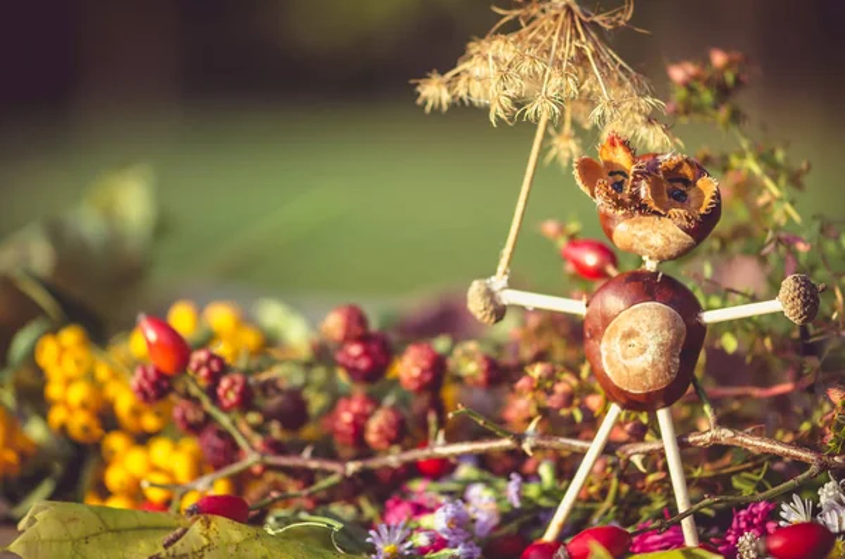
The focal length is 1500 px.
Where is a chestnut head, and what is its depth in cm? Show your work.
Position in the image: (649, 199)
Endpoints: (576, 162), (711, 230)
Size in pixels = sqrt((711 - 576)**2 + (230 - 162)**2) = 151 px
Real size ~ 3.7 cm
Distance = focal length * real size / size in pixels = 1500 * 3.7 / 151 = 36.8 cm
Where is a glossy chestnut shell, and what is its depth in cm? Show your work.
Position in the image: (644, 338)
Endpoints: (641, 271), (645, 410)
Size in pixels = sqrt((645 - 641)**2 + (410 - 271)**2) = 139 px
Real size ~ 3.4 cm
Distance = focal length * real size / size in pixels = 1500 * 3.4 / 139 = 36.7 cm
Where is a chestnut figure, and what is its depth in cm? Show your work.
Position in the image: (642, 300)
Endpoints: (555, 539), (659, 154)
Size in pixels = sqrt((659 - 555)**2 + (539 - 154)**2) = 399 px
Real size ~ 9.7 cm
Distance = focal length * real size / size in pixels = 1500 * 9.7 / 399 = 36.5 cm
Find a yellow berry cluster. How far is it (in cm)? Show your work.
Position in the image: (149, 469)
Endpoints: (99, 472), (231, 480)
Size in pixels = sqrt((231 - 99)**2 + (480 - 472)**2) = 132 px
Real size ~ 4.2 cm
Distance = focal length * real size / size in pixels = 1500 * 4.2 / 132 = 47.7 cm
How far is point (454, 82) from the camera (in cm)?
39.6
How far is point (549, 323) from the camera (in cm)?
48.0
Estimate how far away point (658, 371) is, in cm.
35.9
